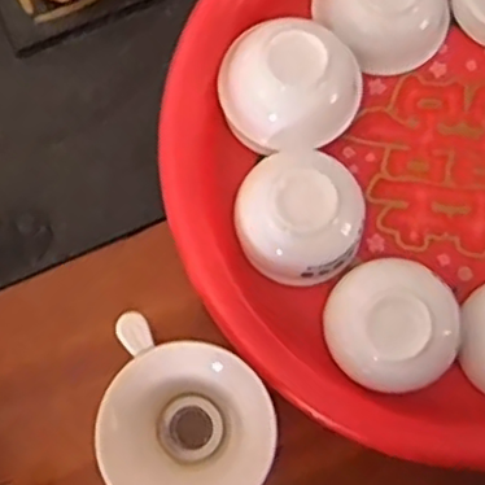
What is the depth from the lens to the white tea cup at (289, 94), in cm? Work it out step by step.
Edges: (217, 86), (363, 86)
True size across the line of sight ≈ 6.3 cm
Apparent size = 363 - 217 = 146 px
Focal length ≈ 810 px
Depth = focal length * true size / apparent size = 810 * 6.3 / 146 = 35.0 cm
